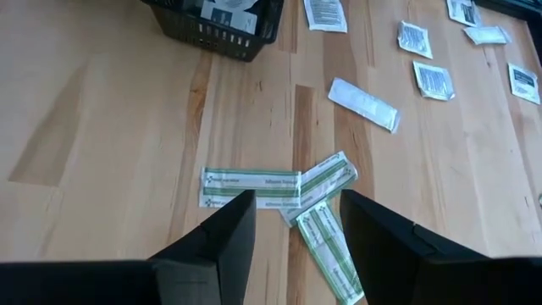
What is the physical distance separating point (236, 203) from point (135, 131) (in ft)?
0.590

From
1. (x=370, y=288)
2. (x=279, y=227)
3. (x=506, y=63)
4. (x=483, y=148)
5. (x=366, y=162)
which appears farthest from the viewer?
(x=506, y=63)

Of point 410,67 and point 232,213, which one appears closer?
point 232,213

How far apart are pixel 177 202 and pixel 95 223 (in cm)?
5.9

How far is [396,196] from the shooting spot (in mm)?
281

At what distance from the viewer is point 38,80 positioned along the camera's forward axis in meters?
0.222

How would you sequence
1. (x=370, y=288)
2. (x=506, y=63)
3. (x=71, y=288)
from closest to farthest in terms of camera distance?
(x=71, y=288) → (x=370, y=288) → (x=506, y=63)

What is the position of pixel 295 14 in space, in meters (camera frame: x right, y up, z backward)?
(0.023, 0.163, -0.323)

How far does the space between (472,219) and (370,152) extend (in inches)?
5.46

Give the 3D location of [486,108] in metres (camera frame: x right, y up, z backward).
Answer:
(0.281, 0.060, -0.363)

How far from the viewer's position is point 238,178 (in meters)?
0.242

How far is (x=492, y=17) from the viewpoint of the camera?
0.434 m

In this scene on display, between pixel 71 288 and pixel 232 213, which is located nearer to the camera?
pixel 71 288

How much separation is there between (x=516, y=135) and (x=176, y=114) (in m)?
0.426

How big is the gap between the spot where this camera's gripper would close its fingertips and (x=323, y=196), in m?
0.154

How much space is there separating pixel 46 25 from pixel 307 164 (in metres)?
0.265

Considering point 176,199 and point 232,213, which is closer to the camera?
point 232,213

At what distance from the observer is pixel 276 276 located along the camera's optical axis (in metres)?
0.225

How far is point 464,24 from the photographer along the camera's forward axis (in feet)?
1.341

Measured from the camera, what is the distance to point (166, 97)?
24.8 cm

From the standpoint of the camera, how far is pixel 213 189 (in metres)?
0.234

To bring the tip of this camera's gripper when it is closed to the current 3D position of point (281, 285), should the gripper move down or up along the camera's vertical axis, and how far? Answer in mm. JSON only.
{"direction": "down", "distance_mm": 91}

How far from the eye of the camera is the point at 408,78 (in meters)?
0.340

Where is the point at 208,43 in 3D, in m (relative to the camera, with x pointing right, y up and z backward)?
(-0.064, 0.103, -0.259)

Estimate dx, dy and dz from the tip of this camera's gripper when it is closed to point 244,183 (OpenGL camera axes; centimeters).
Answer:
(-3.9, -0.9, -13.3)

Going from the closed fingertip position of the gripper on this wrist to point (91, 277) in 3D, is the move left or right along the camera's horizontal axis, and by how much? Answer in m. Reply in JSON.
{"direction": "left", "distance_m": 0.034}

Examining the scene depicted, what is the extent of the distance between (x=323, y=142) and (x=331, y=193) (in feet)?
0.170
